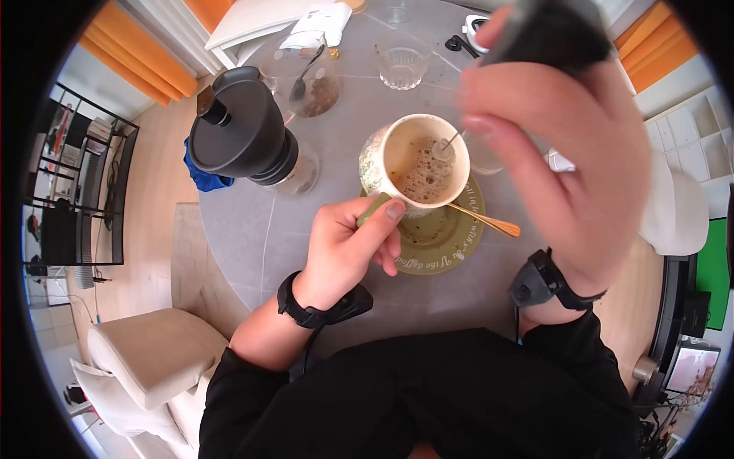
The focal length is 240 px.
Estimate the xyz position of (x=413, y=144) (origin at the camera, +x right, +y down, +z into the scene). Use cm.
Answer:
(2.9, -9.4, 23.2)

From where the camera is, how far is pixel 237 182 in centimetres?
32.2

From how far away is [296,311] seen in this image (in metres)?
0.210

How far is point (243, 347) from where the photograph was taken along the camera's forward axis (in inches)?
9.29

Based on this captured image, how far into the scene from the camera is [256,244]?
1.048ft

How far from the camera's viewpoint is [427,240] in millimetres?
310

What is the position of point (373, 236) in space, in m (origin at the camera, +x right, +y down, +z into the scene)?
(-0.009, 0.001, 0.176)

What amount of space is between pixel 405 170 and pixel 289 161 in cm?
12.6

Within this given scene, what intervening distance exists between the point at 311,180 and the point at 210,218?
200 millimetres

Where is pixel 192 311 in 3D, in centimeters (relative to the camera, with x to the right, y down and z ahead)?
(-107.1, 42.4, 93.6)

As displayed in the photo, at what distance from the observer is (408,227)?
310mm

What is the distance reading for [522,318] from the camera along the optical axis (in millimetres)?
256

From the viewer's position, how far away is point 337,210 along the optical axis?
0.623 ft

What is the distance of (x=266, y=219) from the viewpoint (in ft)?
1.051

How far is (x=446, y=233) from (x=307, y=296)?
192mm
